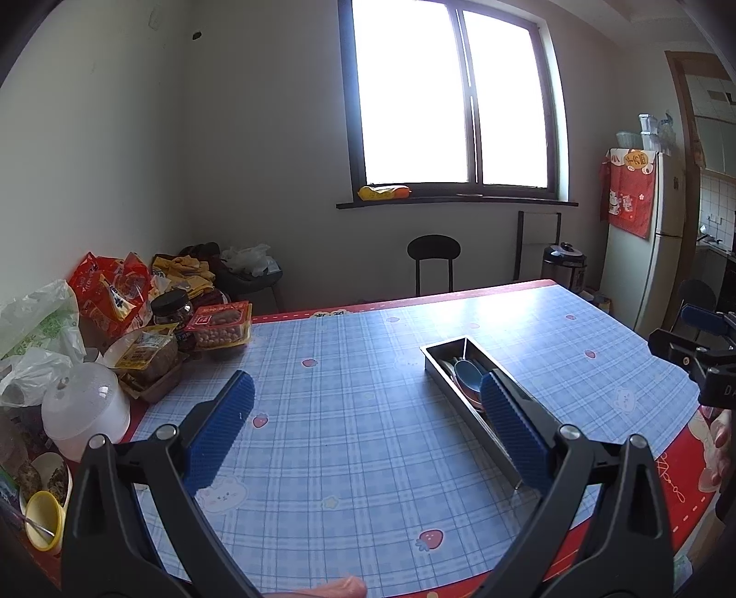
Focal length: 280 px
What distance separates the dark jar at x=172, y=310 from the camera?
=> 19.2 inches.
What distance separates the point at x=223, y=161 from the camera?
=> 45.1 inches.
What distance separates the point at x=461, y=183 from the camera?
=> 57.8 inches.
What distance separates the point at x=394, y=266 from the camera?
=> 57.2 inches.
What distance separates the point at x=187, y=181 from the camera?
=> 44.8 inches.
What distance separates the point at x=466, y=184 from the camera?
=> 57.9 inches.
